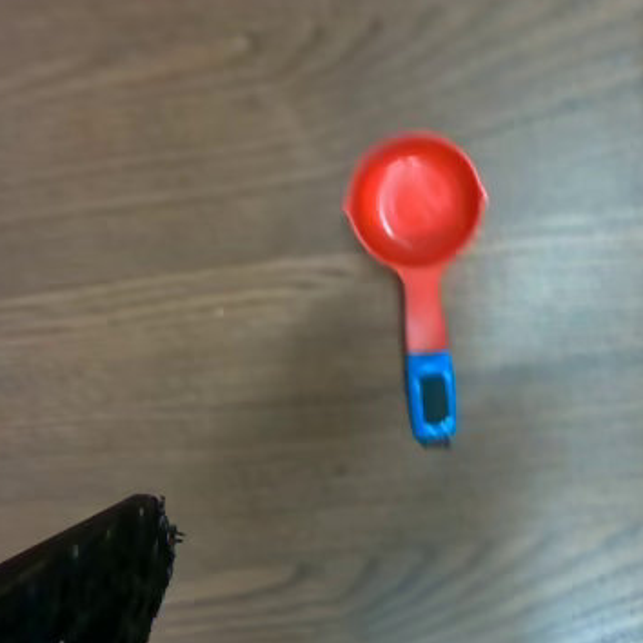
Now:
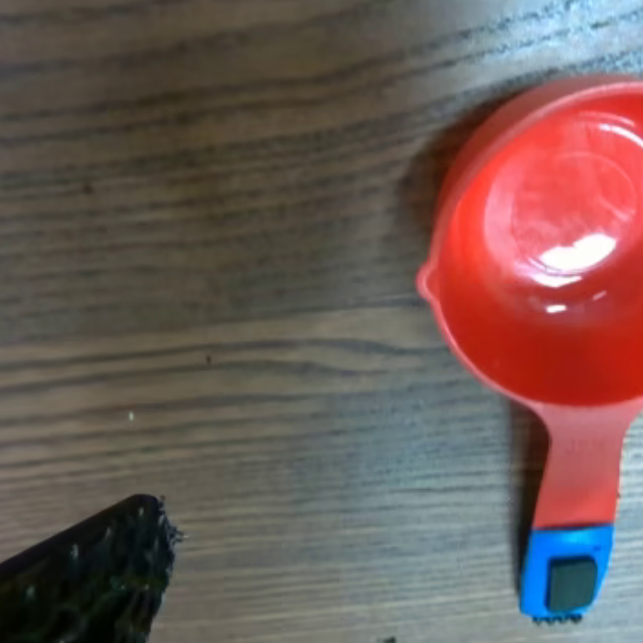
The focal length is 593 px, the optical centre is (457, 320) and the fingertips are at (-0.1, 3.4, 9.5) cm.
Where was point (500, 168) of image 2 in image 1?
[381, 181]
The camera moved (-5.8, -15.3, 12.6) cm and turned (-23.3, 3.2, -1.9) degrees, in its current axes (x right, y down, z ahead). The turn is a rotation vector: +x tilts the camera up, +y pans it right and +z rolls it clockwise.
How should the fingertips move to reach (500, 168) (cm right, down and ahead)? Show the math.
Match in image 1: (381, 181)
Lens distortion: small
With the camera's turn undone = (381, 181) rotated by (23.3, -3.2, 1.9) degrees = (337, -126)
Parallax in y = -126 - 168 = -294 px
Pixels from centre = -126 - 320 = -446 px
Depth = (focal length × move down - pixels from centre × move ahead) / parallax = (593 × (-15.3) - (-446) × 12.6) / (-294) = (-9072.9 - (-5619.6)) / (-294) = -3453.3 / (-294) = 11.7 cm
Right of the camera = (x - centre x) × depth / focal length = (500 - 457) × 11.7 / 593 = 0.8 cm
Down from the camera = (y - centre y) × depth / focal length = (168 - 320) × 11.7 / 593 = -3.0 cm
Offset = (right, down, depth) - fingertips = (0.8, -3.0, 11.7) - (-0.1, 3.4, 9.5) = (0.9, -6.4, 2.2) cm
Between the fingers? no
